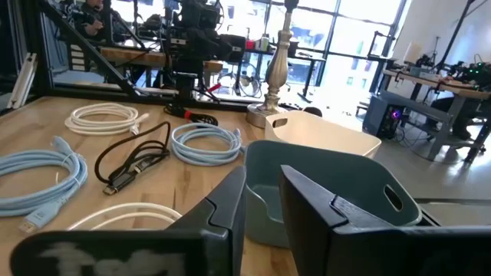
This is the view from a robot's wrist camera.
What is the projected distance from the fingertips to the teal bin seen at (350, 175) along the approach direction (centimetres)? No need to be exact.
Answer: about 25 cm
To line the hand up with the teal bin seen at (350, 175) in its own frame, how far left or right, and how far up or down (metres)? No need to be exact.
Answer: 0.15 m to the right, 0.14 m down
